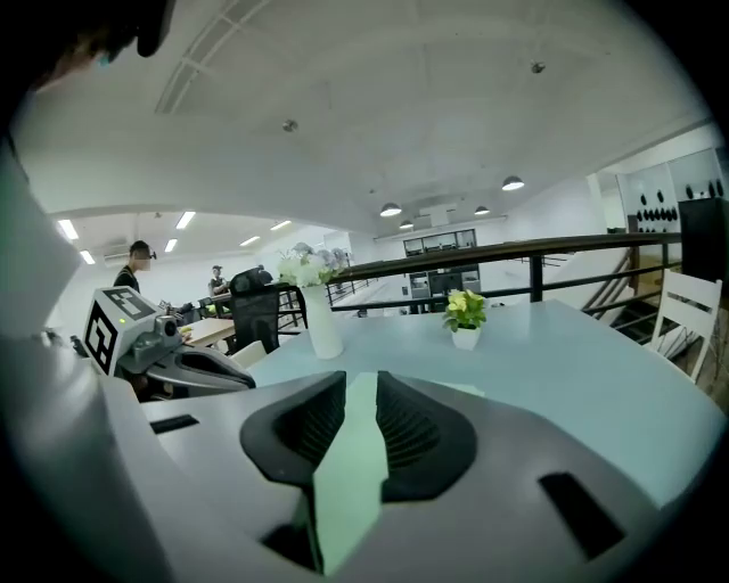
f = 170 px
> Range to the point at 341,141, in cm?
It's 258.6 cm away.
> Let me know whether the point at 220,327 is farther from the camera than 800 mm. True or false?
true
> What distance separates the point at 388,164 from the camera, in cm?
346.9 cm.
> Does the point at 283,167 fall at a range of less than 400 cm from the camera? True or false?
true
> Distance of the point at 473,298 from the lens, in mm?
It's about 409 mm away.
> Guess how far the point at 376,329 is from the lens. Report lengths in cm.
The point at 376,329 sits about 69.6 cm away.
